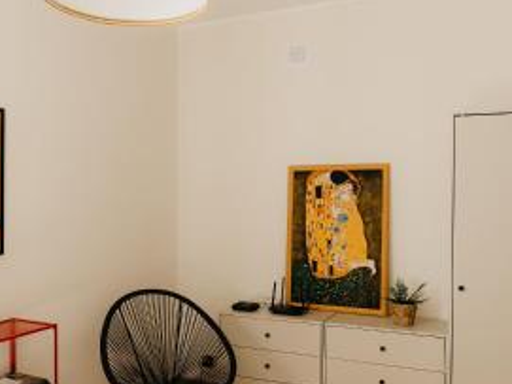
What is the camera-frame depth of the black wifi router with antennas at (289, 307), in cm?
374.8
